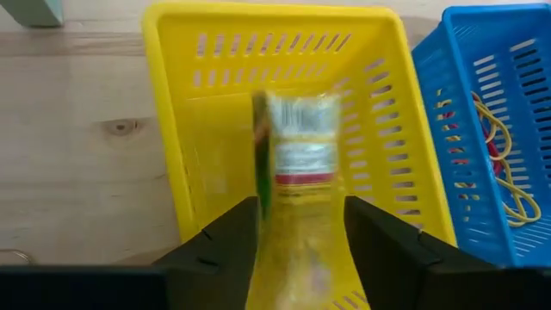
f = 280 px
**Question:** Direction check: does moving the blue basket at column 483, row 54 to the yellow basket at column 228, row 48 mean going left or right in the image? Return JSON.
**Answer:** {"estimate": "left"}

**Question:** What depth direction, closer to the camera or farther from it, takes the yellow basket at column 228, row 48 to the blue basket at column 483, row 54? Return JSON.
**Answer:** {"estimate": "farther"}

